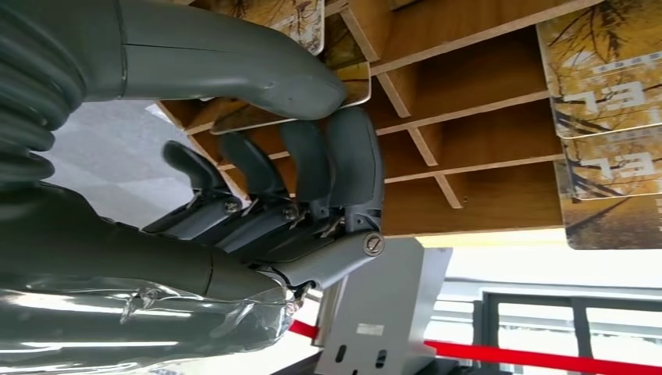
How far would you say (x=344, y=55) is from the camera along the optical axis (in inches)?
5.87

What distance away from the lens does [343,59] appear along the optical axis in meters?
0.149

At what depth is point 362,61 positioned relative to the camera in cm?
14.6

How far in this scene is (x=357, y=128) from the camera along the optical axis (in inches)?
5.06

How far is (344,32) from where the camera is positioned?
0.149 m

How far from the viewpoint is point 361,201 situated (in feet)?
0.417
